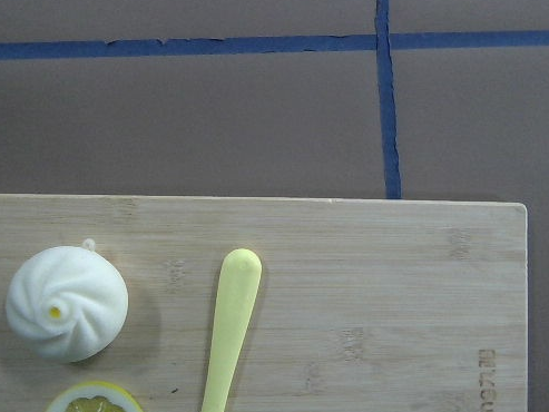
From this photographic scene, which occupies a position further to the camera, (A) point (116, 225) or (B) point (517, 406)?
(B) point (517, 406)

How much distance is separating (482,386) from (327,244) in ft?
0.408

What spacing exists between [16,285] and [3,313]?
36 mm

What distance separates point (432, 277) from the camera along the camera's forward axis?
307 millimetres

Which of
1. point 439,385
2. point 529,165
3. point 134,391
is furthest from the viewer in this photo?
point 529,165

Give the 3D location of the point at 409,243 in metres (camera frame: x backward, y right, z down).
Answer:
(-0.306, 0.079, 0.022)

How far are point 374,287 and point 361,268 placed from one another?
1.3cm

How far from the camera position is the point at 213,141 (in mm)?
307

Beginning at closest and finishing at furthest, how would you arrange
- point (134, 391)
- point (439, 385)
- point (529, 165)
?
point (134, 391), point (439, 385), point (529, 165)

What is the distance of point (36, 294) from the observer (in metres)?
0.246

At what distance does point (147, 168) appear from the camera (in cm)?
30.2

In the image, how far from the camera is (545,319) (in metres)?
0.326

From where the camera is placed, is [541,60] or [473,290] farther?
[541,60]

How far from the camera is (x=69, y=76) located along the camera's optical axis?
0.981ft

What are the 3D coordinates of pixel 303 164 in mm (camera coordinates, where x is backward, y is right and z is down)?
(-313, 17, -25)

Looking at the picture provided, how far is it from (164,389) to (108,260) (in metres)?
0.078

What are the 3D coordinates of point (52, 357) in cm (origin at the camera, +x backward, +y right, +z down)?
(-25.5, -11.0, 7.6)

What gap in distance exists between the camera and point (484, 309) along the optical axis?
1.018ft

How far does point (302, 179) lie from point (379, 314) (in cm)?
9.0

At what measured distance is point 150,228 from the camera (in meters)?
0.288

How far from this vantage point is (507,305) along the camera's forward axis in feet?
1.024

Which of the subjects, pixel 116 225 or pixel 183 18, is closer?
pixel 116 225

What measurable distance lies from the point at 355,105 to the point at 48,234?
19.4 cm
